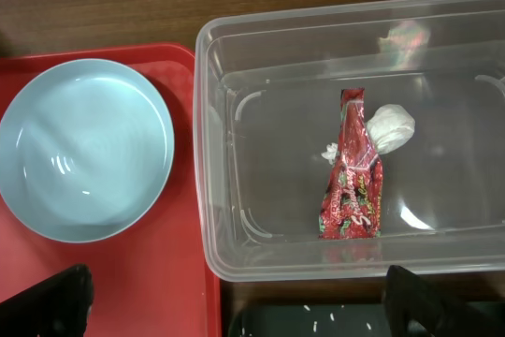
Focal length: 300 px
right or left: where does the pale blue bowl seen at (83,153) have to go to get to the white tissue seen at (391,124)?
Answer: Right.
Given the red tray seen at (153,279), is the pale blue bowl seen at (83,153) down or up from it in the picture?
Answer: Up.
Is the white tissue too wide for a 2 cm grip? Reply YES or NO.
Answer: YES.
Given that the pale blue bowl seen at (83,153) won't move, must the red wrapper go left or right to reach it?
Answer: Left.
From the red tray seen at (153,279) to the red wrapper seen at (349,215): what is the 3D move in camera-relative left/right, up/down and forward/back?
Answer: Right: 18.1 cm, up: 6.6 cm, back: 2.3 cm.
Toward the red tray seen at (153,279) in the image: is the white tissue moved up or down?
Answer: Down.
